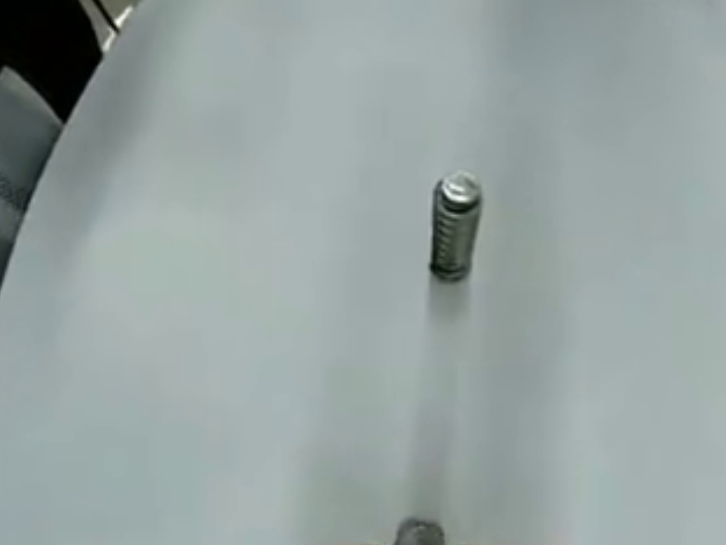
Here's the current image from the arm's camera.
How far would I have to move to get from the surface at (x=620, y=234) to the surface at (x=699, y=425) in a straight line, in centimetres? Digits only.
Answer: 9.0
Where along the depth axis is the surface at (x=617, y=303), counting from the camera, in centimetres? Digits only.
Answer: 18.5
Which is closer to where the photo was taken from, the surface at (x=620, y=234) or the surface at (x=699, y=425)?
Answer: surface at (x=699, y=425)
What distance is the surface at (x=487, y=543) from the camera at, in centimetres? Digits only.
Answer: 15.2
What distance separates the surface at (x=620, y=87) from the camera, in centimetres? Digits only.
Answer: 23.5
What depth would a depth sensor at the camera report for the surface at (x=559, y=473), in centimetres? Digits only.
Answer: 16.0
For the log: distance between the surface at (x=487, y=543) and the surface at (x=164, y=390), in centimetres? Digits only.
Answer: 14.2
